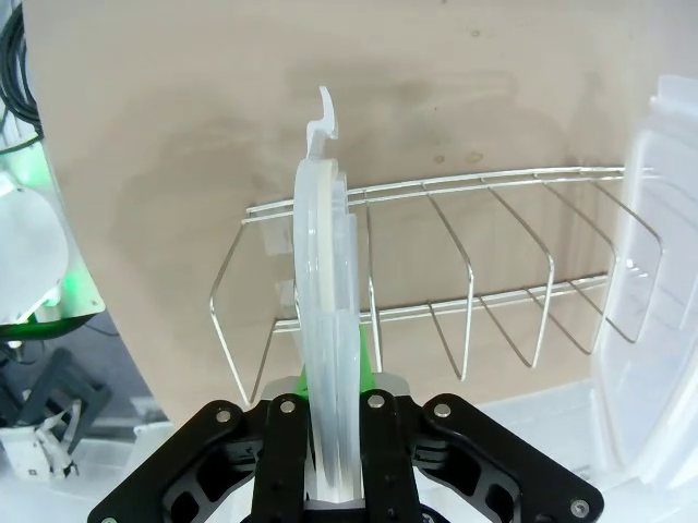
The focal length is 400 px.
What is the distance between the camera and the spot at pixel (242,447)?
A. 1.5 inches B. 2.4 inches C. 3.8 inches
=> C
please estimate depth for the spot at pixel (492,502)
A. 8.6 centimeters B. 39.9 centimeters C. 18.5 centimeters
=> A
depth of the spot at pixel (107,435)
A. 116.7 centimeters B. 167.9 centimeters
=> B
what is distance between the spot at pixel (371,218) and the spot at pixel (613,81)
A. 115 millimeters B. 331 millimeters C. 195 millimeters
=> C
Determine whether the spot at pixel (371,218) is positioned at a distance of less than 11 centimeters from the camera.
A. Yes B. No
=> B
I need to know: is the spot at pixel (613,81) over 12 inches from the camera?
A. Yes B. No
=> B
